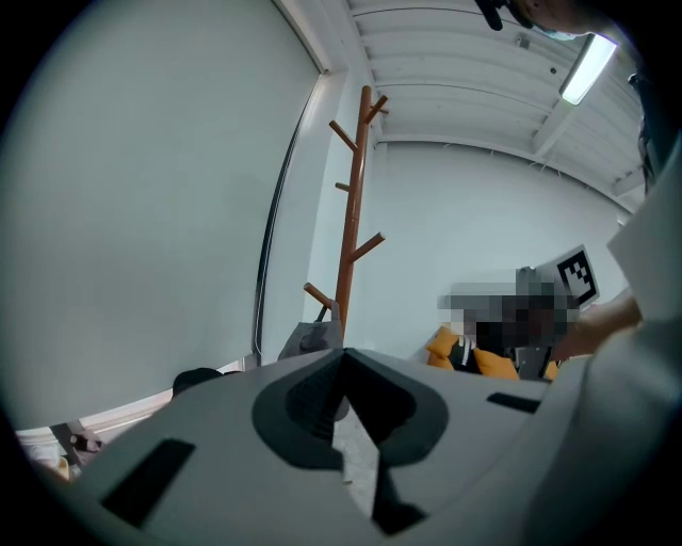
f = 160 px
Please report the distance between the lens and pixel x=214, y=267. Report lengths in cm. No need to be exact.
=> Roughly 50 cm from the viewpoint.
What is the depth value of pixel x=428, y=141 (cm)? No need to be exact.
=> Somewhere near 137 cm.
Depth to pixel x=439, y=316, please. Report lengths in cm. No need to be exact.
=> About 136 cm.
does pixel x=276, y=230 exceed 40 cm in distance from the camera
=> yes
